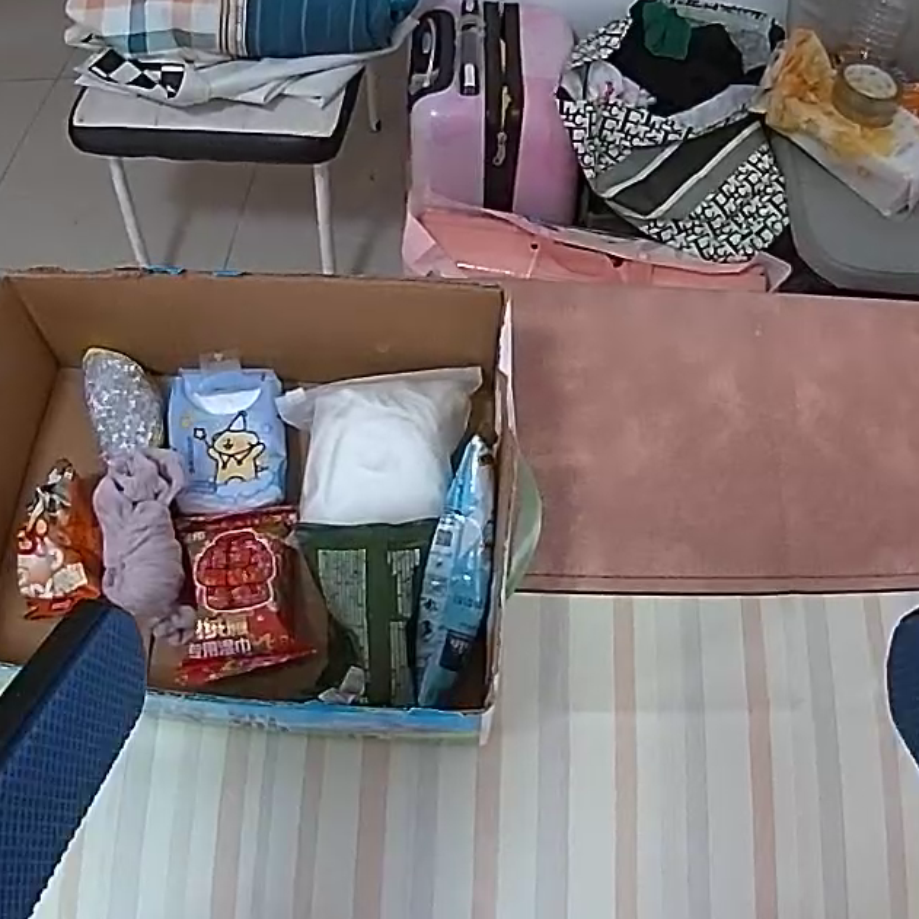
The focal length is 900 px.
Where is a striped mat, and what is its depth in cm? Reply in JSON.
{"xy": [667, 820], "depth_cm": 45.8}
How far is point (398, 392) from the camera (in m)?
0.543
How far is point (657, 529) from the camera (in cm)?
56.3
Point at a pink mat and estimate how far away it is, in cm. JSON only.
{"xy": [886, 427], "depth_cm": 61.5}
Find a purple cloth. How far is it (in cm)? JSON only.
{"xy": [143, 529], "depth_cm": 47.4}
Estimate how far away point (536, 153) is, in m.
1.169
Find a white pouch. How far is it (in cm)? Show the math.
Position in the image: (383, 449)
Endpoints: (306, 459), (464, 441)
Apparent span = sqrt((464 - 306)^2 + (459 - 441)^2) = 159 px
True span ≈ 9.3 cm
Distance from the camera = focal length * true span / apparent span = 900 * 9.3 / 159 = 52.6 cm
